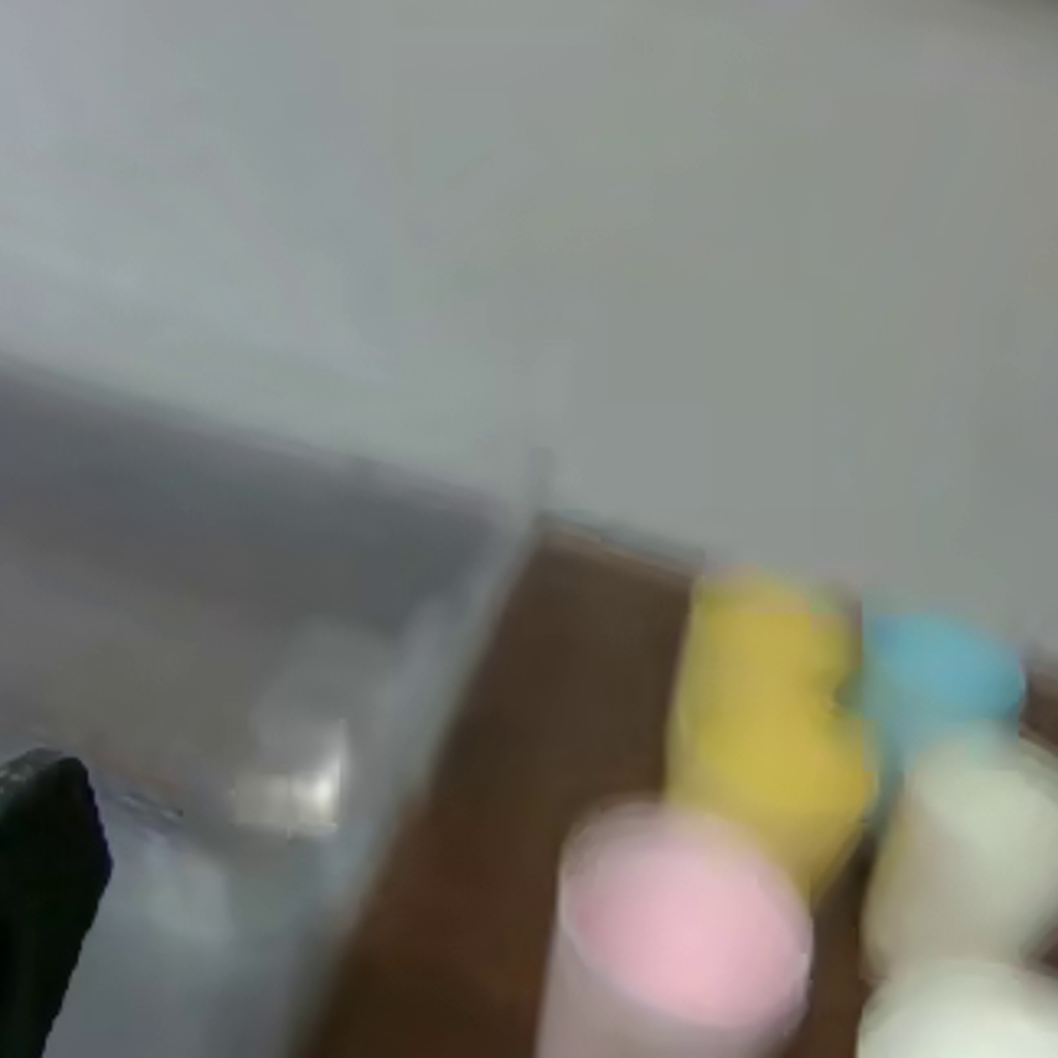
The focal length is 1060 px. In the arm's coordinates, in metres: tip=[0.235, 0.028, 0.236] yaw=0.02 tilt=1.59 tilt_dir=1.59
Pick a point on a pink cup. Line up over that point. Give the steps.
Pink cup: pixel (677, 925)
Going straight down, the gripper lands: below the picture
Error right in the picture ≈ 0.066 m
Error up in the picture ≈ 0.187 m
Picture right, in the arm's axes = (cos(yaw), sin(yaw)) = (cos(0.02), sin(0.02)) = (1.000, 0.020)
Picture up, in the arm's axes = (-sin(yaw), cos(yaw)) = (-0.020, 1.000)
Move = error right * picture right + error up * picture up = 0.066 * (1.000, 0.020) + 0.187 * (-0.020, 1.000) = (0.062, 0.188) m
New position = tip + move = (0.235, 0.028) + (0.062, 0.188) = (0.297, 0.216) m
Length of the move = sqrt(0.062^2 + 0.188^2) = 0.198 m
Lined up already (within 0.02 m)? 0.198 >= 0.02, so no
